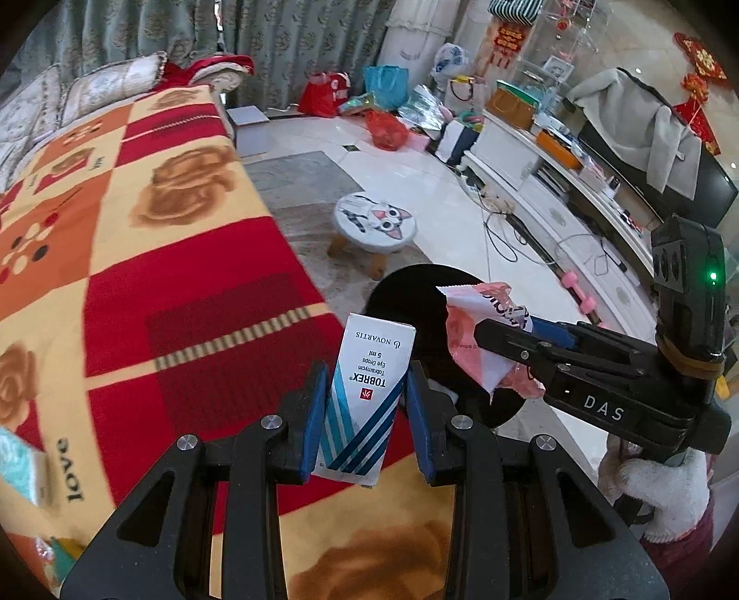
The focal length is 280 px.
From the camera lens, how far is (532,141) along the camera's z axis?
1117 mm

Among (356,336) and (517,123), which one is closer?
(356,336)

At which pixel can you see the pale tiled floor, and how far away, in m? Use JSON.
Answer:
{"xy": [416, 176], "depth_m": 1.459}

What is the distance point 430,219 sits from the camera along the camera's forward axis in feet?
4.031

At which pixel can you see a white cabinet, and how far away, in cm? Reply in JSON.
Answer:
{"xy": [522, 157], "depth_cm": 122.9}

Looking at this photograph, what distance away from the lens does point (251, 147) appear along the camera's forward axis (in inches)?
47.64

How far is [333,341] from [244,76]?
1246 mm

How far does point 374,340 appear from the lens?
0.114 metres

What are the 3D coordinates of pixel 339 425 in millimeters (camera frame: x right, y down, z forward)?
(-10, 49, 105)

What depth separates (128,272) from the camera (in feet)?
0.702

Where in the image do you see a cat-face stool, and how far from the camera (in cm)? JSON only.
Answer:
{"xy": [375, 219], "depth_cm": 85.3}

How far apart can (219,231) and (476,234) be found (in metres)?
1.229

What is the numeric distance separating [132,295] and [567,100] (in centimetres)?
197.6

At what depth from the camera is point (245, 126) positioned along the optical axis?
1.101 meters

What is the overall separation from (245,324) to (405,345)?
6.19 inches

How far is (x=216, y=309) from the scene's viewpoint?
22.1 cm

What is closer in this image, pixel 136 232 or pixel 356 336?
pixel 356 336

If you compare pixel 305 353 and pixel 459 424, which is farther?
pixel 305 353

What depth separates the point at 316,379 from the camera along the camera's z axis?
101 mm

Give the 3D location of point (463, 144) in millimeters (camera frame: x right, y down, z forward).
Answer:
(614, -990, 1515)
